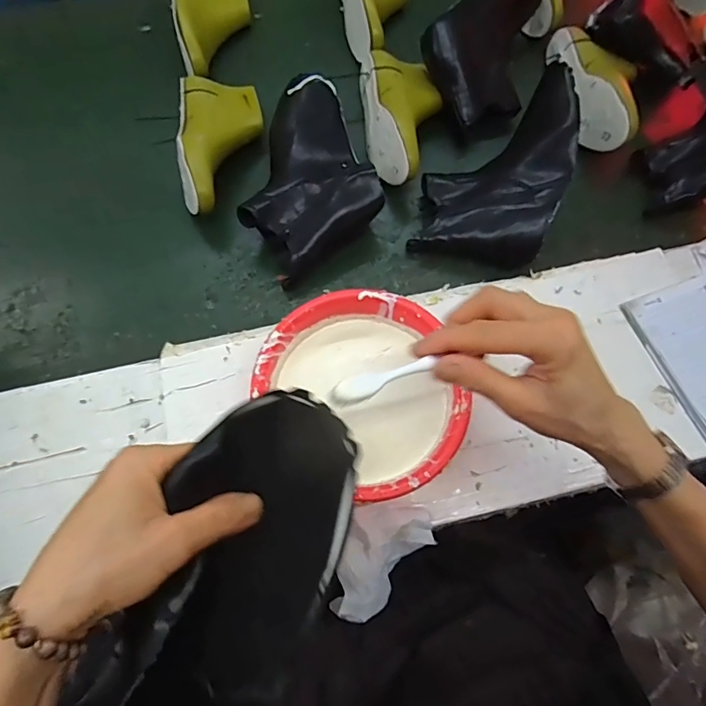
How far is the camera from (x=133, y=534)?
0.788 ft

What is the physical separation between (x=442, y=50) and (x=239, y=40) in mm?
364

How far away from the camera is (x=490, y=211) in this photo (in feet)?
1.790

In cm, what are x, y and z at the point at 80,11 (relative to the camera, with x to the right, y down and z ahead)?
(-46.9, -58.8, 79.5)

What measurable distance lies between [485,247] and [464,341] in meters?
0.304

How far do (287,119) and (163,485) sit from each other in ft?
1.721

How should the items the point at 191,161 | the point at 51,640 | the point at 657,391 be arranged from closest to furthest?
the point at 51,640, the point at 657,391, the point at 191,161

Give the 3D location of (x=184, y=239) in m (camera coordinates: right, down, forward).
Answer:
(-0.224, -0.150, 0.613)

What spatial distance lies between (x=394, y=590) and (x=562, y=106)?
582mm

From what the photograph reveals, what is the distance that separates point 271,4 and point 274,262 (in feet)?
1.770

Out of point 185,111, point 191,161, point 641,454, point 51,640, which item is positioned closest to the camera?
point 51,640

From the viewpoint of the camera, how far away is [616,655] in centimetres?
44.2

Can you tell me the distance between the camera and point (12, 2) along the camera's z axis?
0.778 m

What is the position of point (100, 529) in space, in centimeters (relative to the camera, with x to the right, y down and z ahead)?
(-12.9, 9.0, 23.6)

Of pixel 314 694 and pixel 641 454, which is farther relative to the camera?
pixel 314 694

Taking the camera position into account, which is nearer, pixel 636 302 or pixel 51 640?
pixel 51 640

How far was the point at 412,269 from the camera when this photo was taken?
587 mm

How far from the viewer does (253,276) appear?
58.2 cm

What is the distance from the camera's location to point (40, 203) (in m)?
0.653

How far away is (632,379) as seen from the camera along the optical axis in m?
0.505

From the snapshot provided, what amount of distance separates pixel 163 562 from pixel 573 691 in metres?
0.376

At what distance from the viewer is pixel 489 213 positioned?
54.7 cm

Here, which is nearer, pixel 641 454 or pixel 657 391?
pixel 641 454
